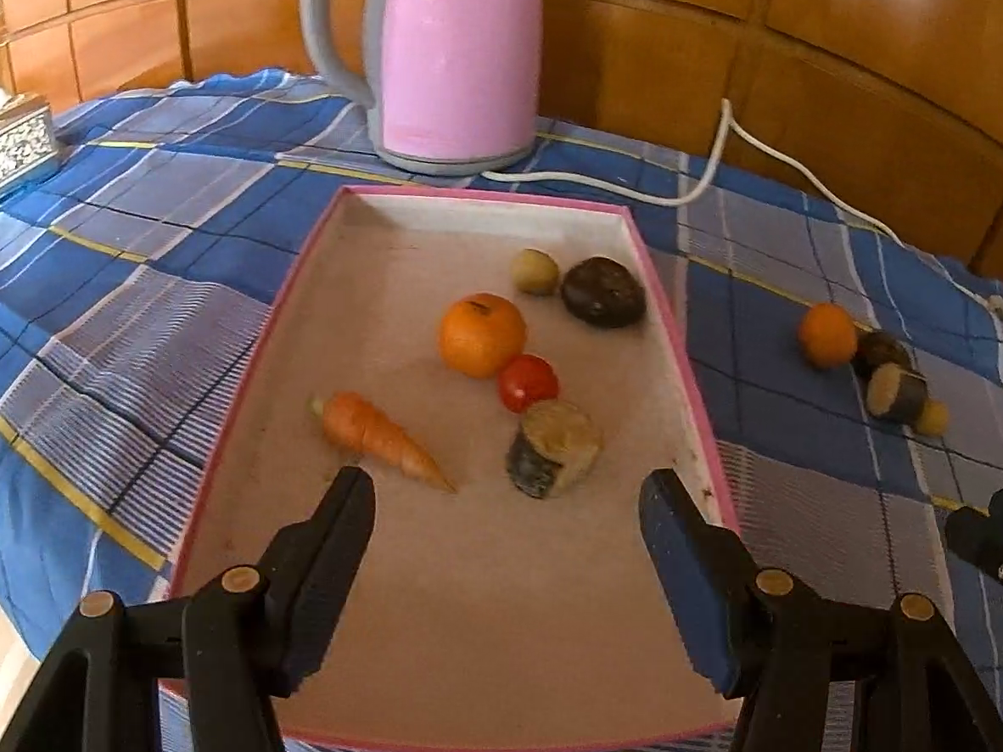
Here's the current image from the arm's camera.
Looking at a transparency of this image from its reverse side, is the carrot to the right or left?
Right
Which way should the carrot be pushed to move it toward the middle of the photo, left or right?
Right
